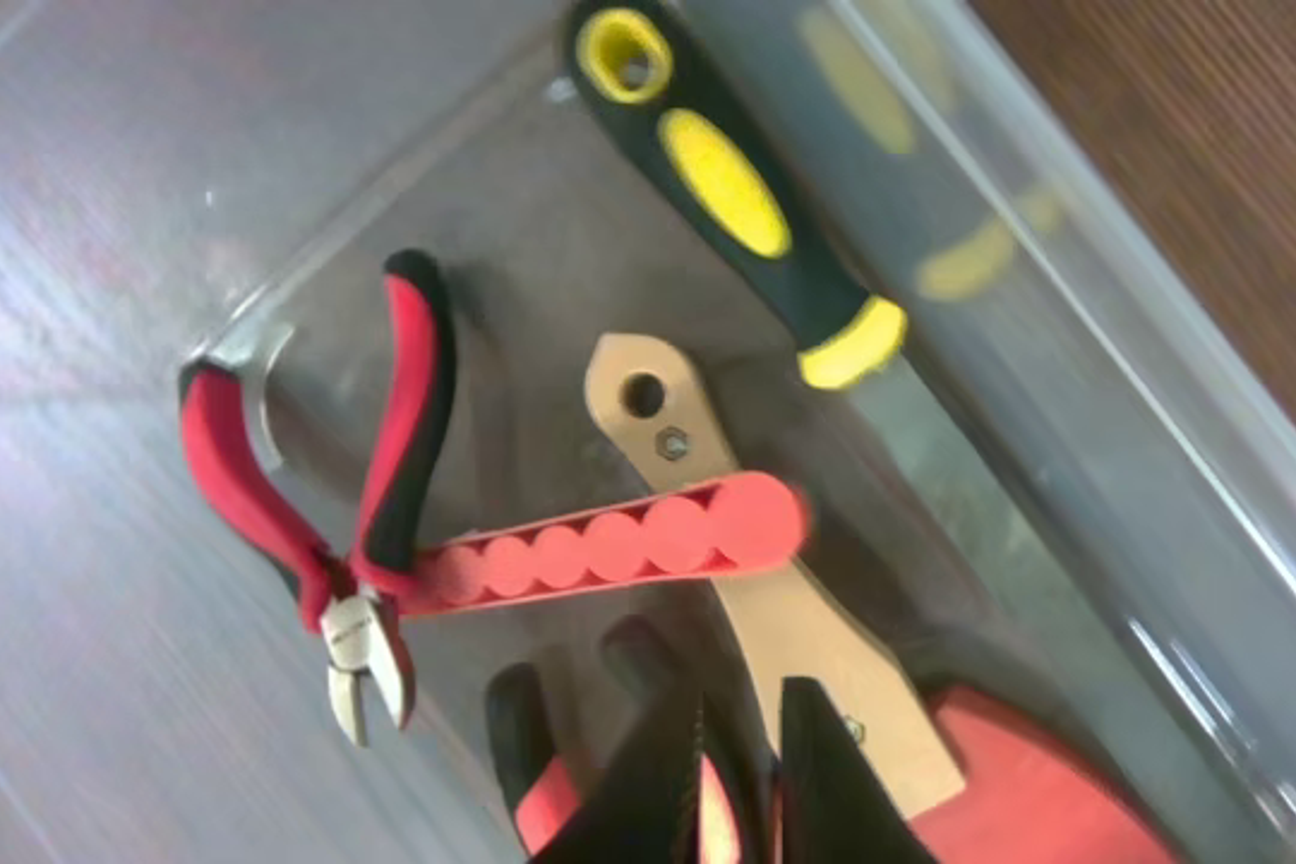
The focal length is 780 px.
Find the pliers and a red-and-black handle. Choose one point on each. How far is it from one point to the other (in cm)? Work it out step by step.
Pliers: pixel (346, 586), depth ≈ 17.3 cm
Red-and-black handle: pixel (421, 394), depth ≈ 17.3 cm
Difference in the image plane ≈ 4.6 cm
Depth difference = 17.3 - 17.3 = 0.0 cm
Straight-line distance = √(difference in the image plane² + depth difference²) = √(4.6² + 0.0²) = 4.6 cm
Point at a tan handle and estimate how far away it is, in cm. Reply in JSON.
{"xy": [800, 637], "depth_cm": 17.6}
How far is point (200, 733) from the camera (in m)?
0.213
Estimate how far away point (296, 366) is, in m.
0.206
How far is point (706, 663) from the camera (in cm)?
19.8
